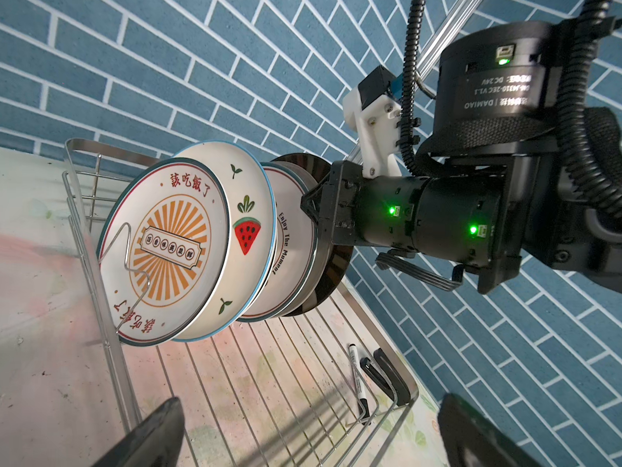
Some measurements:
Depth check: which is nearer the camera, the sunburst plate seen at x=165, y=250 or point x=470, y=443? point x=470, y=443
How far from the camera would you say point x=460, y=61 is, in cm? 15.7 cm
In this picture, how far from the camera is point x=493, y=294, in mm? 572 mm
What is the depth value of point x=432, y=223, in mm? 181 mm
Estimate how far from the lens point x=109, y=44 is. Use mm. 379 mm
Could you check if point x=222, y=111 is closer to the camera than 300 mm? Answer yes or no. no
